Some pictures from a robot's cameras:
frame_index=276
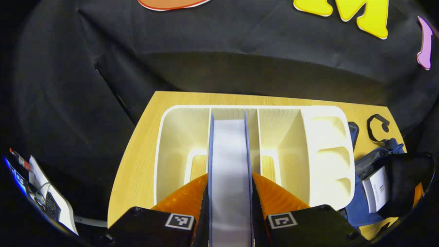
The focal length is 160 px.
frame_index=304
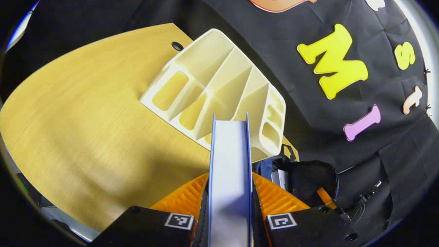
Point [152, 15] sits 50.7 centimeters from the camera.
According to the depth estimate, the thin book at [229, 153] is 13.6 centimeters from the camera.
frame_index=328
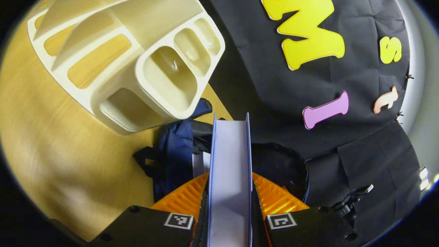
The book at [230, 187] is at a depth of 11.6 centimeters.
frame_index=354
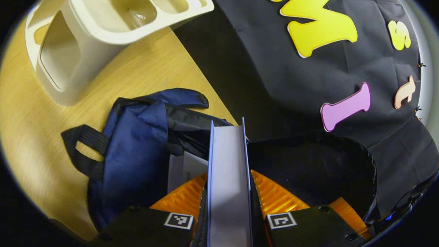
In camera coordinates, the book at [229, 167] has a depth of 12.9 centimeters.
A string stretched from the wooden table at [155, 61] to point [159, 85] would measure 7.8 centimeters.
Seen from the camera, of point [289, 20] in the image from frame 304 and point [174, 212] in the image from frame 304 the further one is point [289, 20] in the image from frame 304.
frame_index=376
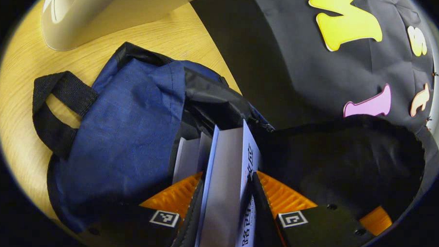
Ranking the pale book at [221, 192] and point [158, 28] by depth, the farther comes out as point [158, 28].
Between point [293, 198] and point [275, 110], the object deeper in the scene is point [275, 110].
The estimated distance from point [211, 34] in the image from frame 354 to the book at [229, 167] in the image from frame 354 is 42.8 centimeters.
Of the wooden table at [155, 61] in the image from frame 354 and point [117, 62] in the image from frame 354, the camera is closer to point [117, 62] in the image from frame 354.
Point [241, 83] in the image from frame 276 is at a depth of 46.9 centimeters.
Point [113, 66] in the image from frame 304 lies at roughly 28.1 centimeters from the camera.
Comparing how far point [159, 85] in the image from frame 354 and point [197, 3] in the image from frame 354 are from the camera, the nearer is point [197, 3] in the image from frame 354.
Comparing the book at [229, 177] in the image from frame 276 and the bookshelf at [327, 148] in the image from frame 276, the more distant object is the bookshelf.
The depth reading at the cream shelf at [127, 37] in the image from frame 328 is 25.8 centimeters.
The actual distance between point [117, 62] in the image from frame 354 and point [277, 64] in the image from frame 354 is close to 44.2 centimeters.
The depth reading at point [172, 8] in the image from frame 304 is 47.8 centimeters.
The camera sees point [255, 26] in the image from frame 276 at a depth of 30.3 centimeters.
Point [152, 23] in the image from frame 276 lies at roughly 31.6 centimeters from the camera.
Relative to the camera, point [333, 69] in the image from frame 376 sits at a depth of 34.5 centimeters.
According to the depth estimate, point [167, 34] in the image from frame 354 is 39.1 centimeters from the camera.
